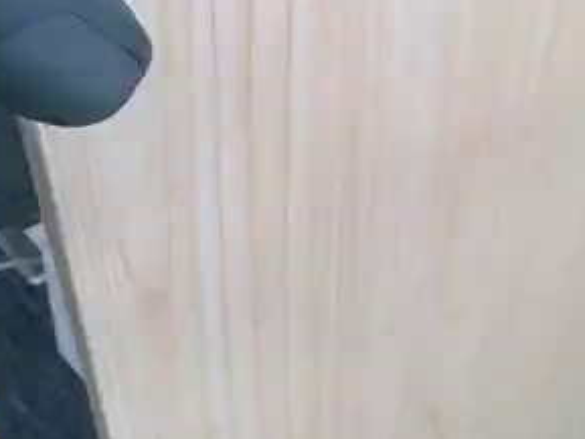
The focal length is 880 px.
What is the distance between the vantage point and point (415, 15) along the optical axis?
0.307 meters

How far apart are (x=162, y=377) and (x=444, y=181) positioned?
14.0 centimetres

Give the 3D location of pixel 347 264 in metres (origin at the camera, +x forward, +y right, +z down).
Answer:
(0.363, 0.021, 0.018)

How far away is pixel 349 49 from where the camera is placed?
29.6 centimetres

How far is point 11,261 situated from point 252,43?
749 millimetres

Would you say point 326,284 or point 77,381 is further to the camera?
point 77,381

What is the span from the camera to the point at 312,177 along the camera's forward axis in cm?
32.0

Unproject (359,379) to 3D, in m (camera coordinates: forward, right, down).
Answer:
(0.421, 0.030, 0.076)

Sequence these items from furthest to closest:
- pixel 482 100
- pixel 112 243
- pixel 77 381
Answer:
1. pixel 77 381
2. pixel 482 100
3. pixel 112 243

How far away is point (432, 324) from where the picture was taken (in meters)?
0.436

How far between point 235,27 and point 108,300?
3.86 inches

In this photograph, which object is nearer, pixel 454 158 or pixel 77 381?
pixel 454 158

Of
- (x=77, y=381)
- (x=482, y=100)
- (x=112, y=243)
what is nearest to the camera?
(x=112, y=243)

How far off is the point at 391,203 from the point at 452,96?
0.046m

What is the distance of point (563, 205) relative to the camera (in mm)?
449

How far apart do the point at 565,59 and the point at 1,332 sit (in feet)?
2.193

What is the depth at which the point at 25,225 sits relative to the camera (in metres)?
0.995

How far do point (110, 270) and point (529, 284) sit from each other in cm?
26.5

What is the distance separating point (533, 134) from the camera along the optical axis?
0.396m

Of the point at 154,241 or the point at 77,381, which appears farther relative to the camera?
the point at 77,381

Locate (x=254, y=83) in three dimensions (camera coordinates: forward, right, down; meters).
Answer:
(0.277, -0.013, -0.042)

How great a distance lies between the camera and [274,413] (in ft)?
1.281

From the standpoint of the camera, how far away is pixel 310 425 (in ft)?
1.368
